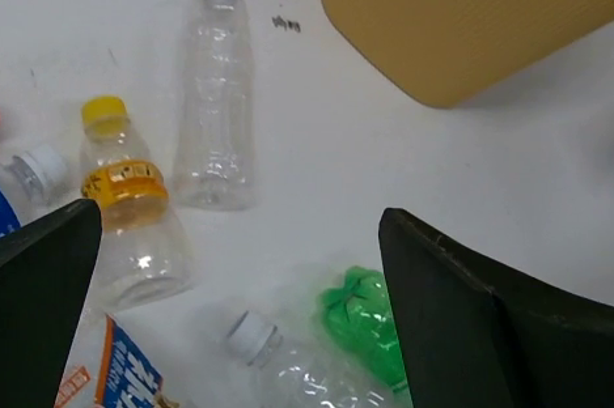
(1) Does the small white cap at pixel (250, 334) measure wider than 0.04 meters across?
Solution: No
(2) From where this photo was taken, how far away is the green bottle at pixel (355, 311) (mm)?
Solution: 359 millimeters
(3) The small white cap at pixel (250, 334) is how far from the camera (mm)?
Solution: 344 millimeters
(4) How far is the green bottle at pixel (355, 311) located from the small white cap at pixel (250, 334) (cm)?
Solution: 7.5 centimeters
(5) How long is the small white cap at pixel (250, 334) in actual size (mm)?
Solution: 34 millimeters
